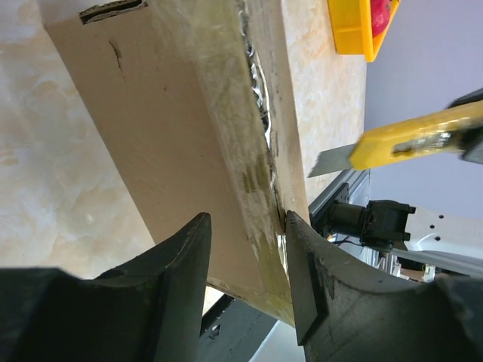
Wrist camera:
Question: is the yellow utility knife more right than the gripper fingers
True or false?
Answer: True.

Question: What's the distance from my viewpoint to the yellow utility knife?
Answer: 119 mm.

